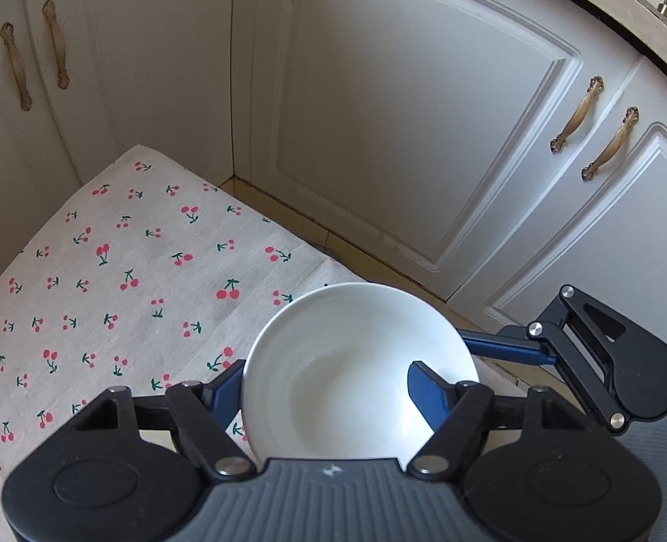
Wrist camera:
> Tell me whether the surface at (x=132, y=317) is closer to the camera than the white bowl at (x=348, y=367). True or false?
false
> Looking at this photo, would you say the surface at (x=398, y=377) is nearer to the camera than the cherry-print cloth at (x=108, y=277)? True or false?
true
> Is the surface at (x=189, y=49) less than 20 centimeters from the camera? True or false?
false
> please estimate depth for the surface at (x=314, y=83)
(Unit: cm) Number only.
54.9
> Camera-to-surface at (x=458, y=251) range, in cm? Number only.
65.1
